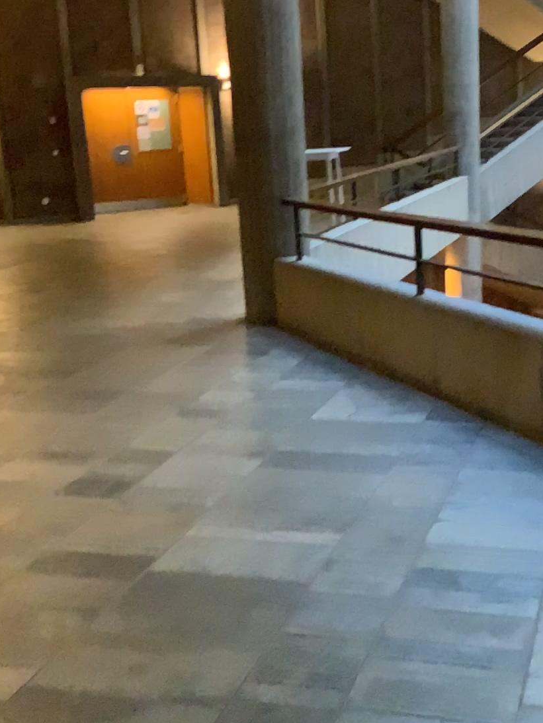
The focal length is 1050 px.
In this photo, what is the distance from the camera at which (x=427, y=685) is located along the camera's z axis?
2.86 metres

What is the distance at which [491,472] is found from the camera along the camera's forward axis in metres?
4.47

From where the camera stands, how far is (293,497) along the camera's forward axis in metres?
4.35

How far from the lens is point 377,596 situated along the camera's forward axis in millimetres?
3405

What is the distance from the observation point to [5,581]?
3709 mm

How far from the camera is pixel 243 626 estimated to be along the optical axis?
3.28 m

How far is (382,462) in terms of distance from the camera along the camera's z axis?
185 inches

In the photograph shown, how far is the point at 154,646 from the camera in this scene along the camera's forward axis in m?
3.19

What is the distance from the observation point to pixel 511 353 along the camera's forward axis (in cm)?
492
